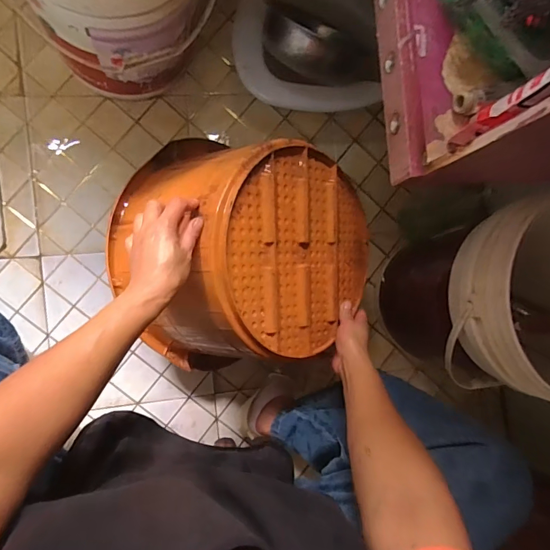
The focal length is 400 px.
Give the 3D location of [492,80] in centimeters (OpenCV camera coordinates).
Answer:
(23.7, -21.1, 48.3)

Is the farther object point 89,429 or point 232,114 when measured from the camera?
point 232,114

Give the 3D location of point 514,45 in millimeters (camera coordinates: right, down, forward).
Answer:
(230, -221, 430)

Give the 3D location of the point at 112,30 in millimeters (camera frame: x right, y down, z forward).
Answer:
(-231, -340, 579)

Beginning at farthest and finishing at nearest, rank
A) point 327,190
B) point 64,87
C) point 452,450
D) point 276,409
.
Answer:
point 64,87 → point 276,409 → point 327,190 → point 452,450

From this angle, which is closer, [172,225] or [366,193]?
[172,225]

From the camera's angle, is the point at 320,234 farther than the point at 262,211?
Yes

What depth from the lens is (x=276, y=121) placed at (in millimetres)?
877

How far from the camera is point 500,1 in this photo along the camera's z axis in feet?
1.383

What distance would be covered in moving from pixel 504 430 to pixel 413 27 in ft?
2.785

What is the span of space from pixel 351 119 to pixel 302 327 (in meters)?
0.579

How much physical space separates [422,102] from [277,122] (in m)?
0.458

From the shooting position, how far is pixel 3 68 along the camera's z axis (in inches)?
29.69

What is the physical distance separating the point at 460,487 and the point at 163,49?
72.8 centimetres

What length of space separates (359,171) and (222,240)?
53.9 cm

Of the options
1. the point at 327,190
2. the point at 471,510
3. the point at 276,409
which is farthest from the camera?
the point at 276,409

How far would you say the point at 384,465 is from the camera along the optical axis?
375mm

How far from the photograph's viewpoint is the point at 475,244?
0.610 metres

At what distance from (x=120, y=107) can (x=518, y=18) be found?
659 millimetres

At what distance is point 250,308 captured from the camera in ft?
1.625

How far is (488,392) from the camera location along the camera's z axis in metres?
0.942

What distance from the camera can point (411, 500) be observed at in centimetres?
33.8

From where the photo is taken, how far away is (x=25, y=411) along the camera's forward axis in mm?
283
